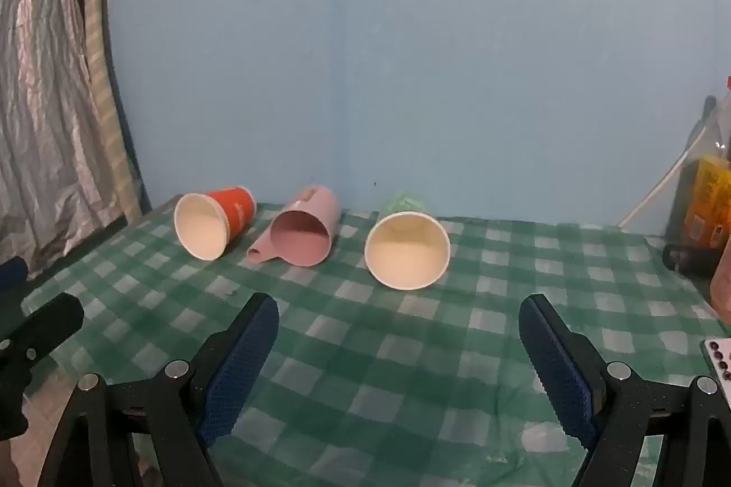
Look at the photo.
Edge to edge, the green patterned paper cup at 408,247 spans 9 centimetres.
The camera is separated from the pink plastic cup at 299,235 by 42 centimetres.
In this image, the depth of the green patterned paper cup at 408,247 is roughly 39 centimetres.
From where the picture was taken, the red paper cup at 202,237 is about 41 centimetres away.
